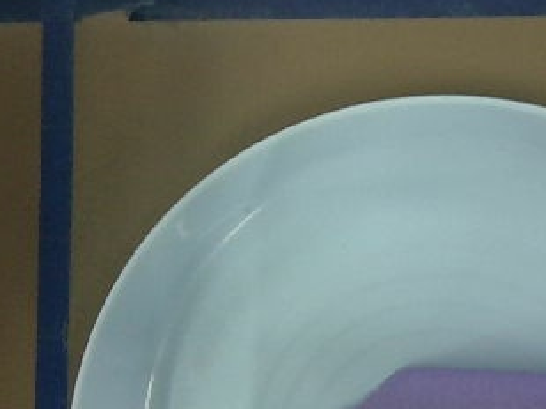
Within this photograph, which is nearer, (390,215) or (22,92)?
(390,215)

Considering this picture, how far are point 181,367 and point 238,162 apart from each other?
2.21 inches

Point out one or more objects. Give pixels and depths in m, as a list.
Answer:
- pale plate [399,222]: 0.201 m

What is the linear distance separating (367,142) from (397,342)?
0.165 feet

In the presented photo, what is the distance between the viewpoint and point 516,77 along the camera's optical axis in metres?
0.196

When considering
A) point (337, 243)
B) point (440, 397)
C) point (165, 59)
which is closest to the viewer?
point (440, 397)

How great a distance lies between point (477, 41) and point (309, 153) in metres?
0.050

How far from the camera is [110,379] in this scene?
21.5 centimetres

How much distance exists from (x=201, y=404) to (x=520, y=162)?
0.337ft

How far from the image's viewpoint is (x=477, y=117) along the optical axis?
7.39 inches

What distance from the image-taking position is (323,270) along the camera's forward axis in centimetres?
20.7

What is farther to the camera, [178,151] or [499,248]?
[178,151]

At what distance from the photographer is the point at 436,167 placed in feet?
0.643

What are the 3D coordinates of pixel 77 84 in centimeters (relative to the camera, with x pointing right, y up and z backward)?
(-5.3, 3.3, -23.6)

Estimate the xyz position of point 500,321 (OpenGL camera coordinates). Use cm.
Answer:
(5.5, -2.8, -19.3)

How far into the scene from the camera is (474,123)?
18.9 cm

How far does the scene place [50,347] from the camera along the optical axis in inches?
9.37

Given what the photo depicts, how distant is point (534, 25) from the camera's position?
0.194 meters
